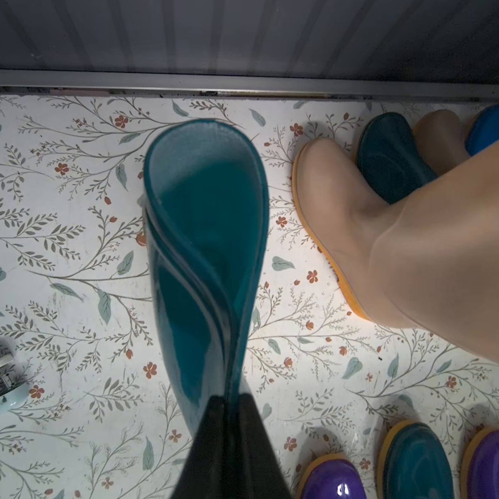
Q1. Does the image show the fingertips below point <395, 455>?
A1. No.

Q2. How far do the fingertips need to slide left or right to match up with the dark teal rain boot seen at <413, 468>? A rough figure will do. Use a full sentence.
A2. The lateral shift required before the jaws line up with the dark teal rain boot seen at <413, 468> is 9 in right.

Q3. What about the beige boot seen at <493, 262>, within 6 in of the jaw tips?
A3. No.

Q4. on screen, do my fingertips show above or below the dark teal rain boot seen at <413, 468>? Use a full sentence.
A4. In the image, the fingertips are above the dark teal rain boot seen at <413, 468>.

